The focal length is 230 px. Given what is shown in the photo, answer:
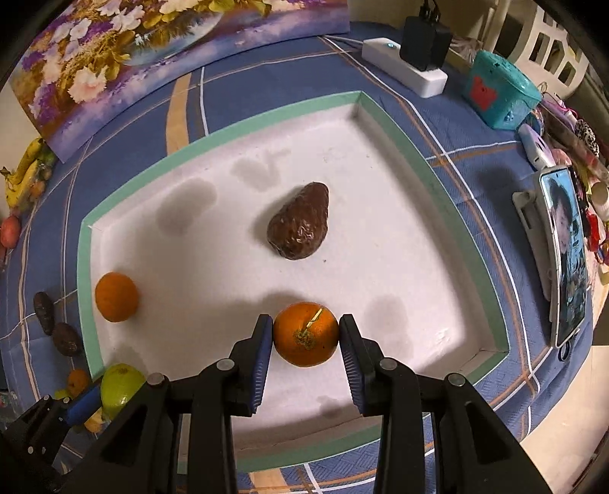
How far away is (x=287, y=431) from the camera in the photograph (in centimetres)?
12.4

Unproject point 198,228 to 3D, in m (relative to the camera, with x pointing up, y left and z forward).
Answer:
(0.025, 0.080, 0.164)

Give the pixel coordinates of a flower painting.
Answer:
(125, 57)

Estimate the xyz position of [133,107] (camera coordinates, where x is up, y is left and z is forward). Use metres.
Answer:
(0.246, 0.271, 0.237)

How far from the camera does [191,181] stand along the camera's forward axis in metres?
0.177

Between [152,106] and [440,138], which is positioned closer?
[440,138]

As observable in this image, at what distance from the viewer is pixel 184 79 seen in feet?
0.777

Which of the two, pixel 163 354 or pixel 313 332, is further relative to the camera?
pixel 163 354

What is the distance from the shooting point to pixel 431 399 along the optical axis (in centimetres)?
6.0

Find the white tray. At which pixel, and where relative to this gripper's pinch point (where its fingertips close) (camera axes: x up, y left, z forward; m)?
(384, 125), offset (0.144, -0.063, 0.026)

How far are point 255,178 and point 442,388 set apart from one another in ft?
0.581

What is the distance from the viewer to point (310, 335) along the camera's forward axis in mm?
103

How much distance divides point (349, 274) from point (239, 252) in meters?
0.075

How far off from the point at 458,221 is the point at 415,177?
0.046 metres

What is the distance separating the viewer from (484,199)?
0.511 feet

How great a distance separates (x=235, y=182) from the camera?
172mm

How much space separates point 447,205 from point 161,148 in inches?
10.40

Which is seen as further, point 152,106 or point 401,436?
point 152,106

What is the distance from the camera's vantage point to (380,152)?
0.555 ft
